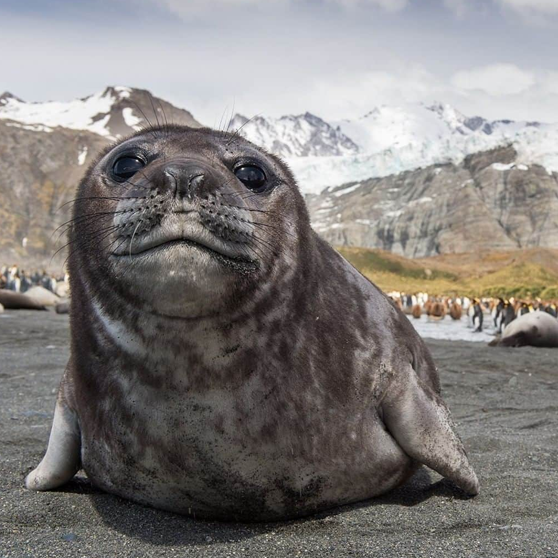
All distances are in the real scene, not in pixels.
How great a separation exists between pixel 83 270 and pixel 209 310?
0.70 meters

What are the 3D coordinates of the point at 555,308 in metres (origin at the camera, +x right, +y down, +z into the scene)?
(8.72, 0.94, 21.21)

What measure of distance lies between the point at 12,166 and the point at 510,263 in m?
54.8

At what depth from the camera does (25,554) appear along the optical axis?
2.24 m

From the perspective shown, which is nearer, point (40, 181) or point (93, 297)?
point (93, 297)

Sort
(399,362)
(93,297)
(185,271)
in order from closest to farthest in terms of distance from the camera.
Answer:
(185,271), (93,297), (399,362)

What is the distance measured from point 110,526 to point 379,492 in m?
1.13

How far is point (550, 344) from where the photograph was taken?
45.5 ft

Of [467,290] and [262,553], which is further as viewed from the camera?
[467,290]

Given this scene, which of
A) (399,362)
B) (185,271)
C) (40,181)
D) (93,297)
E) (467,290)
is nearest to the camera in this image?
(185,271)

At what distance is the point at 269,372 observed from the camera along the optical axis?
2536 mm

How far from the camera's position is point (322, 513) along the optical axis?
273cm

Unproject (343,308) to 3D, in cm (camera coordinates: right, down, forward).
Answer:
(29, 13, 305)

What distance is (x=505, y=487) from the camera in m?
3.14

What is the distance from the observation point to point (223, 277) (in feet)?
7.30

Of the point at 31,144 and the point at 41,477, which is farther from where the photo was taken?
the point at 31,144

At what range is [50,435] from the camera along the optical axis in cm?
314

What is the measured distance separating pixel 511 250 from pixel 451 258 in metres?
5.85

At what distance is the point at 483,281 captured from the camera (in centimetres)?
4462

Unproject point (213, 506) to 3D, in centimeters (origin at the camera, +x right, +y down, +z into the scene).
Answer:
(-25, 87, 259)

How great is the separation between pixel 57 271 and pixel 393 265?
124 feet

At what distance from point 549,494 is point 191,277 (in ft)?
6.52

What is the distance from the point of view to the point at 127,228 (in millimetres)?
2256
